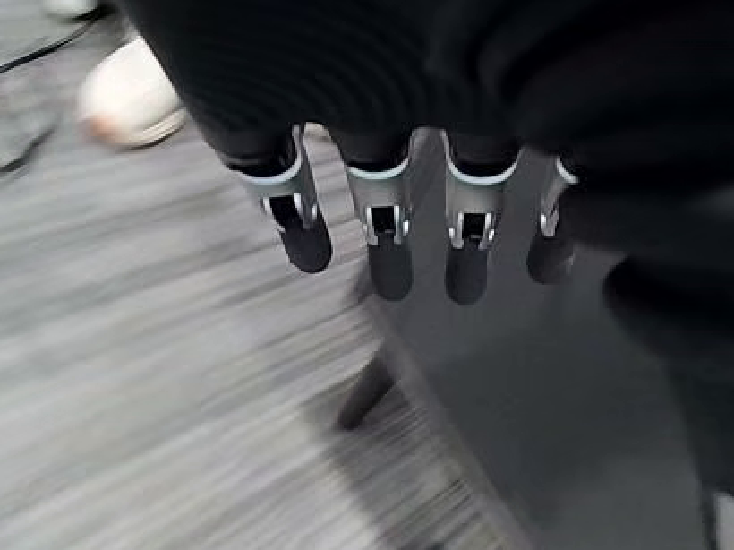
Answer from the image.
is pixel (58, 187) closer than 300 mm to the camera No.
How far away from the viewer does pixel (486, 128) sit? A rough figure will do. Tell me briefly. Somewhere near 84 mm.
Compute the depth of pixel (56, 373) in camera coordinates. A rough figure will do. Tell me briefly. Roughly 573 mm from the viewpoint.
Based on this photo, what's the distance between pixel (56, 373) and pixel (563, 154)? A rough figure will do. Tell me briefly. 609 mm or so.
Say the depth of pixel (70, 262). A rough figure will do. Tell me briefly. Around 636 mm.
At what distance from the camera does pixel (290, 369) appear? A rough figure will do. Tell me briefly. It's about 642 mm away.
